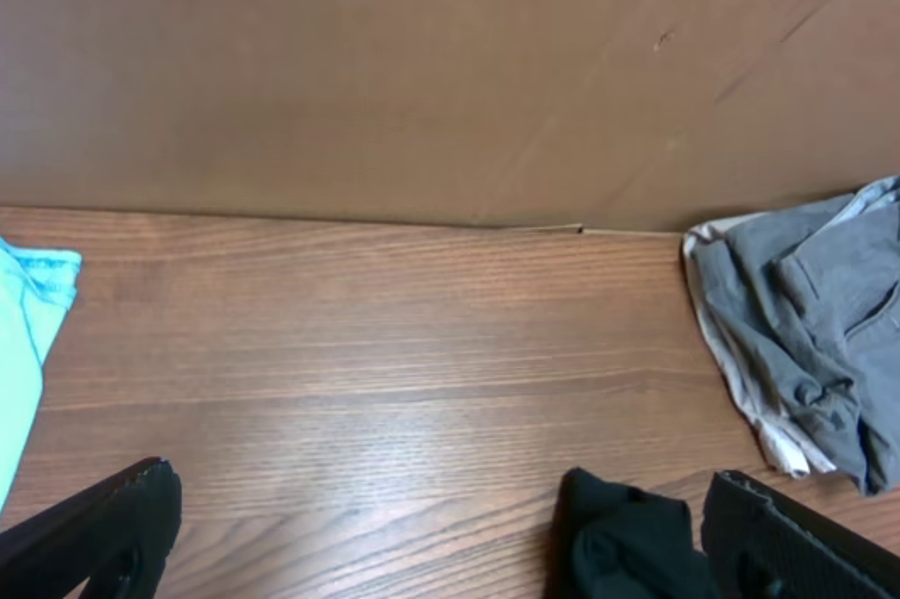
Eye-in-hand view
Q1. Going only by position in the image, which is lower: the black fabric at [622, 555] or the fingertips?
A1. the black fabric at [622, 555]

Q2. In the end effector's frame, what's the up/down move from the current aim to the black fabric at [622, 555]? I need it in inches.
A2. 11.1 down

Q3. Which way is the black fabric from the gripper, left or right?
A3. right

